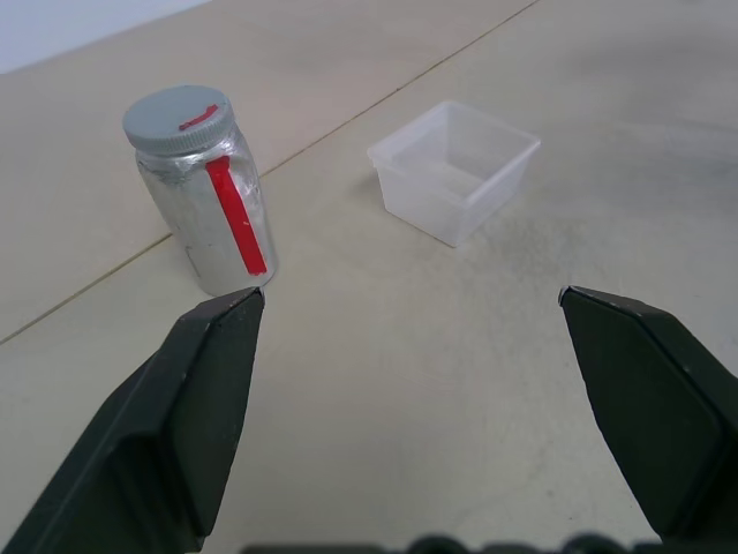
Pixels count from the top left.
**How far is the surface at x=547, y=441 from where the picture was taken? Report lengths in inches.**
8.1

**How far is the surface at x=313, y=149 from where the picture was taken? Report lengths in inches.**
14.3

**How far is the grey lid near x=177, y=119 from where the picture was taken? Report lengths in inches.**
8.0

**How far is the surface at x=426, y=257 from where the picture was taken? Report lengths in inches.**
11.2

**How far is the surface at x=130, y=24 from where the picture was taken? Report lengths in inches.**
21.9

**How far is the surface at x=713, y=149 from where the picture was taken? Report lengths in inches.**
13.6

